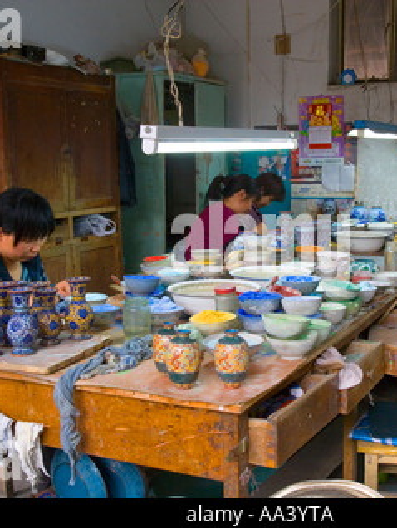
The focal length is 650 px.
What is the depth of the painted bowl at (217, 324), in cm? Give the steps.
Opposite edges: (192, 326), (236, 315)
True size ≈ 17.4 cm
Size in pixels = √((236 - 192)² + (326 - 315)²) = 45 px
Distance from the camera = focal length · true size / size in pixels = 650 · 17.4 / 45 = 251.3 cm
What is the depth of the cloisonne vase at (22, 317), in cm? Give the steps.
Opposite edges: (22, 287), (22, 355)
True size ≈ 23.9 cm
Size in pixels = 355 - 287 = 68 px
Distance from the camera = focal length · true size / size in pixels = 650 · 23.9 / 68 = 228.5 cm
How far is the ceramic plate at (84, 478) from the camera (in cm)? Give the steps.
Opposite edges: (52, 482), (105, 482)
True size ≈ 20.0 cm
Size in pixels = 105 - 52 = 53 px
Distance from the camera = focal length · true size / size in pixels = 650 · 20.0 / 53 = 245.3 cm
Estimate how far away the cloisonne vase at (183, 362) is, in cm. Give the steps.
Opposite edges: (183, 329), (183, 387)
True size ≈ 18.1 cm
Size in pixels = 387 - 329 = 58 px
Distance from the camera = focal length · true size / size in pixels = 650 · 18.1 / 58 = 202.8 cm
